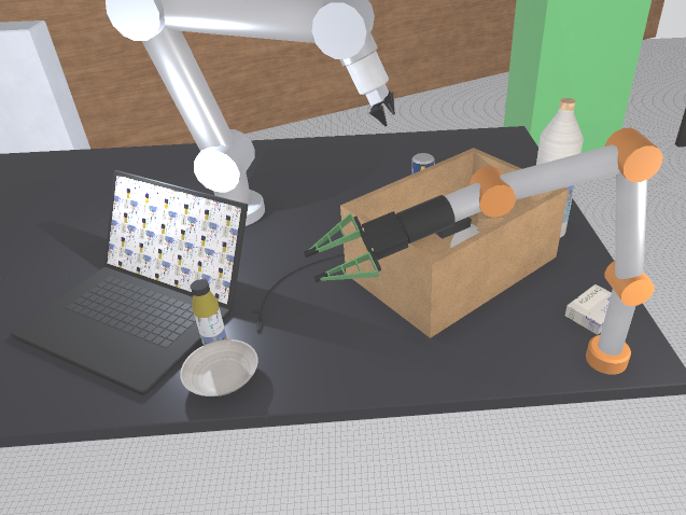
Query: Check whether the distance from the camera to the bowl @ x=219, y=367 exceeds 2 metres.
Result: No.
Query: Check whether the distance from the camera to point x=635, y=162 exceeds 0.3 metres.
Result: Yes.
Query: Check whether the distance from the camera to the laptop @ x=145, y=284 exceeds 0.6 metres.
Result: Yes.
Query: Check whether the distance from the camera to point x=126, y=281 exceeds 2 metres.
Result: No.
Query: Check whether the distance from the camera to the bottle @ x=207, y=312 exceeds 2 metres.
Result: No.
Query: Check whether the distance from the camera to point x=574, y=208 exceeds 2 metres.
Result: No.
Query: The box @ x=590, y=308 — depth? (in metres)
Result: 1.04 metres.
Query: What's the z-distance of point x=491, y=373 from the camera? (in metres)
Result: 0.97 metres.
